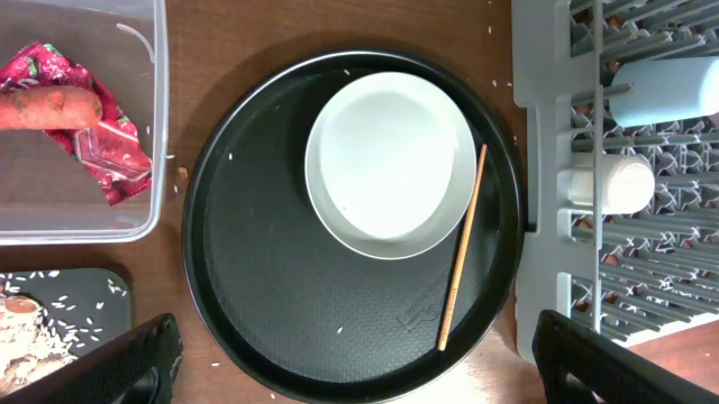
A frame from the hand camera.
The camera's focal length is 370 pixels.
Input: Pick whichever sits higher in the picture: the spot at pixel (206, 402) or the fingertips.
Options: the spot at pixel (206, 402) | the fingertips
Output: the fingertips
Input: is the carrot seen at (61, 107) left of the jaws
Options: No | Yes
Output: Yes
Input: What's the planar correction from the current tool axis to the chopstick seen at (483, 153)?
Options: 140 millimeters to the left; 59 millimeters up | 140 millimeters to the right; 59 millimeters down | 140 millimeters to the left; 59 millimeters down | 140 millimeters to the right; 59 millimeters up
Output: 140 millimeters to the right; 59 millimeters down
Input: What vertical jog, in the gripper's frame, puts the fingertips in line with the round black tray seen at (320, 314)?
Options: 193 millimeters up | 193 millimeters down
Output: 193 millimeters down
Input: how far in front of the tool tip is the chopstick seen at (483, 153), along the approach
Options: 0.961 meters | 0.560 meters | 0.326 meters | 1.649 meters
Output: 0.326 meters
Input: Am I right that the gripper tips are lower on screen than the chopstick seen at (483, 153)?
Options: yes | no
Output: yes
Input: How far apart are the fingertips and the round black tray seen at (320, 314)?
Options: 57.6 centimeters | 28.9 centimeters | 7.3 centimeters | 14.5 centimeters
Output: 28.9 centimeters
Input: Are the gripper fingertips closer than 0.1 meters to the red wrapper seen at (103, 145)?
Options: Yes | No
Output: No
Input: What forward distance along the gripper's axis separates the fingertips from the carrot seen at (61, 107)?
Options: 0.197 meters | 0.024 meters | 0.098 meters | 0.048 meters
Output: 0.197 meters
